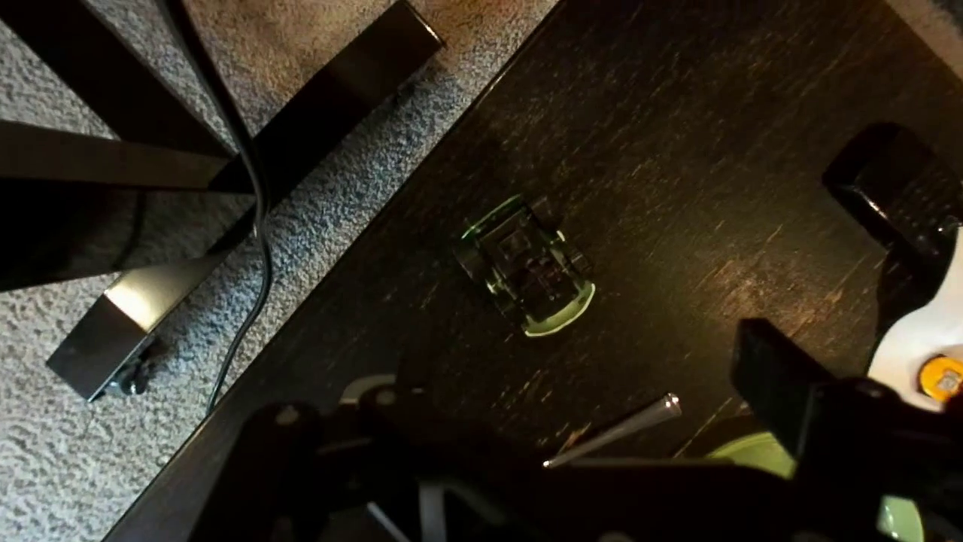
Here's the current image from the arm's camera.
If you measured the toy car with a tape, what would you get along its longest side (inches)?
about 3.5in
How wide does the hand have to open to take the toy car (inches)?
about 2.4in
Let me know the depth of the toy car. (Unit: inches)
about 13.8in
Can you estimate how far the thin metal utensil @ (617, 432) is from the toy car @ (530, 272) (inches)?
about 5.3in
